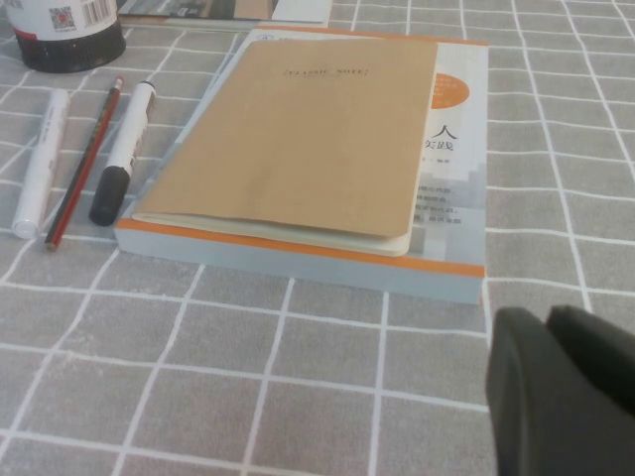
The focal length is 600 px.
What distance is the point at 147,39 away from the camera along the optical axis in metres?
0.51

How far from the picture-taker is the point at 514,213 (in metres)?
0.34

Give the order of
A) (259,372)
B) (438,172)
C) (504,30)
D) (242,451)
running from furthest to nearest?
(504,30)
(438,172)
(259,372)
(242,451)

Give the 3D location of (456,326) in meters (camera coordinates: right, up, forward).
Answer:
(0.069, -0.038, 0.280)

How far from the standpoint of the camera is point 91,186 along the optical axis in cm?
36.2

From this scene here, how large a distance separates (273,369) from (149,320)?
0.07 m

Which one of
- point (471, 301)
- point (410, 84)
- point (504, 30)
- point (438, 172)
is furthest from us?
point (504, 30)

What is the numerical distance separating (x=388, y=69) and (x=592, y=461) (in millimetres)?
370

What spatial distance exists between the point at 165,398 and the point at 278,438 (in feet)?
0.17

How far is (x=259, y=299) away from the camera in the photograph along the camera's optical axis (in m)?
0.29

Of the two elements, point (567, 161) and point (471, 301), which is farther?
point (567, 161)

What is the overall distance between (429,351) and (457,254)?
54 millimetres

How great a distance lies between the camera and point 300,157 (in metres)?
0.34

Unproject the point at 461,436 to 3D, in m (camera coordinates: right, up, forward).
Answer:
(0.060, -0.076, 0.239)

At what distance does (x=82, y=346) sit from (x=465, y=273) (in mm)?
180

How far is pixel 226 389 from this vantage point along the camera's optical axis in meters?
0.26

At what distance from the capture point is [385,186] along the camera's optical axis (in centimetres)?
31.8

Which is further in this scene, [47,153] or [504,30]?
[504,30]

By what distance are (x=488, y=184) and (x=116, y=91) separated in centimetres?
27.0

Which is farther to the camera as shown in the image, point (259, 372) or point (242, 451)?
point (259, 372)

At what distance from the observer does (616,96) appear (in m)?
0.44

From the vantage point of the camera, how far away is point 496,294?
0.970ft

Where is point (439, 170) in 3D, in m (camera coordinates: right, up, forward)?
(0.075, 0.043, 0.347)
